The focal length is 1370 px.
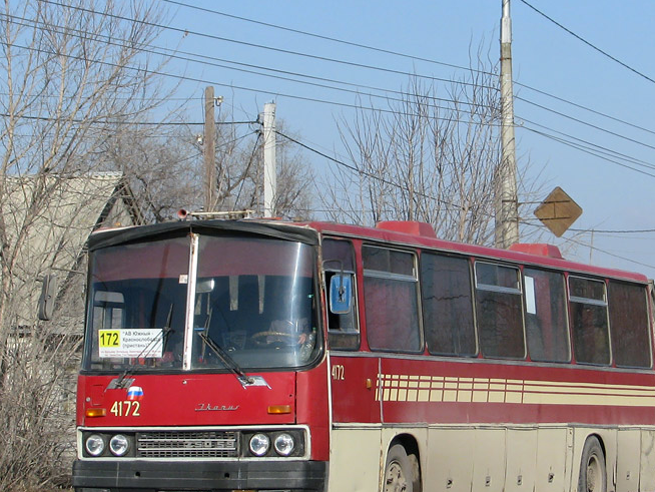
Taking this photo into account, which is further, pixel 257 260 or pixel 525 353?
pixel 525 353

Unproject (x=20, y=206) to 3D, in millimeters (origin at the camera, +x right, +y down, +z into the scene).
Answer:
(-4834, -615, 21725)

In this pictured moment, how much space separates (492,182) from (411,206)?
1.94 m

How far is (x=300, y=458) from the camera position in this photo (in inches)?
463

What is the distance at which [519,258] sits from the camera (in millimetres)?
16115

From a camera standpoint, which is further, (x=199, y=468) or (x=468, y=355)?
(x=468, y=355)

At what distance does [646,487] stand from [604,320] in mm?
2594

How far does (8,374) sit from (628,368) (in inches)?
364

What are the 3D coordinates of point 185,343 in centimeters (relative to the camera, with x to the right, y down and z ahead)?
(-127, 87, 1232)

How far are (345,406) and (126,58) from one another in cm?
1199

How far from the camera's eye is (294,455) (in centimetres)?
1178

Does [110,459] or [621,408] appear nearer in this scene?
[110,459]

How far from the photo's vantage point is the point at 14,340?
21.2 meters

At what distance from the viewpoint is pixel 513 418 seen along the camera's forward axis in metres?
15.4

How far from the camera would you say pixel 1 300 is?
841 inches

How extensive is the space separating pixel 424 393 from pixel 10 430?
9116mm

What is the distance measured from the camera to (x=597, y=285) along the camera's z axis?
1787 centimetres

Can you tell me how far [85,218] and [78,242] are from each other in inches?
38.9

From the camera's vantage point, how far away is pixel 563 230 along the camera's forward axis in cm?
2324

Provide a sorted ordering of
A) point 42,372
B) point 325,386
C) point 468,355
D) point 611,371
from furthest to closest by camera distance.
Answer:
1. point 42,372
2. point 611,371
3. point 468,355
4. point 325,386

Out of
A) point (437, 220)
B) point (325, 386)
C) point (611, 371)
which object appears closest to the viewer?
point (325, 386)

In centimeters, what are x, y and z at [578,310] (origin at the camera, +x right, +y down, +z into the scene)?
(316, 81, 1725)

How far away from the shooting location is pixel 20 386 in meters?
20.9
